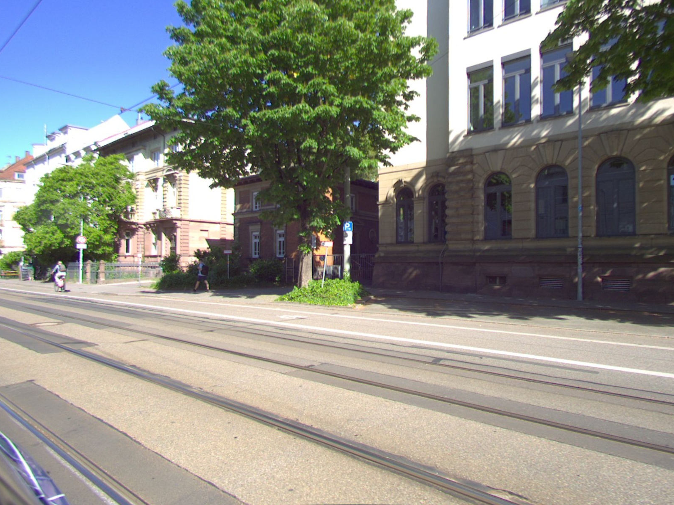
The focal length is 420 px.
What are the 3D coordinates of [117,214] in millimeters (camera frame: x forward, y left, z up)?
(38897, 19760, 3319)

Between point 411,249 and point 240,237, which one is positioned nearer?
point 411,249

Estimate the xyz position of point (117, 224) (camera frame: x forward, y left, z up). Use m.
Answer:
(38.53, 19.55, 2.39)

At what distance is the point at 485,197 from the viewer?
1876 cm

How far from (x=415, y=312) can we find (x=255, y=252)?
18.8m

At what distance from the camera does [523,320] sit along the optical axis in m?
11.3

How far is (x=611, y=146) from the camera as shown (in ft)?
49.9

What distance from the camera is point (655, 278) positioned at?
46.4 ft

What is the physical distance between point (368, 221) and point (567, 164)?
17.1 m

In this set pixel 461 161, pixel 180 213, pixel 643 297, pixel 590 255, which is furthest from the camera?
pixel 180 213

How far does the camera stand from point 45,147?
63302 millimetres

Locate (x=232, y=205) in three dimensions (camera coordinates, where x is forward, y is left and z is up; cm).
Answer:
(3871, 943, 419)

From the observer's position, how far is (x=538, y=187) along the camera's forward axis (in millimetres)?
17300

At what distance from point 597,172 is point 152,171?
35.3 meters

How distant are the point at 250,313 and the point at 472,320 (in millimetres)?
6658

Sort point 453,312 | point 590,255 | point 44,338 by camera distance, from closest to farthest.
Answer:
point 44,338
point 453,312
point 590,255

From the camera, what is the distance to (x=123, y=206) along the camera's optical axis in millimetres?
35538

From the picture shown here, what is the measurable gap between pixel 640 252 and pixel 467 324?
8.56 meters

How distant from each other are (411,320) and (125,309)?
922cm

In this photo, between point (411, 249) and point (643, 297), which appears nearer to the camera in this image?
point (643, 297)

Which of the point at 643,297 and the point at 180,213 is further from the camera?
the point at 180,213

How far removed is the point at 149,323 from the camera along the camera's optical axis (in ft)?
35.0

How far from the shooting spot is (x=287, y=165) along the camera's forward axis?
2157 cm
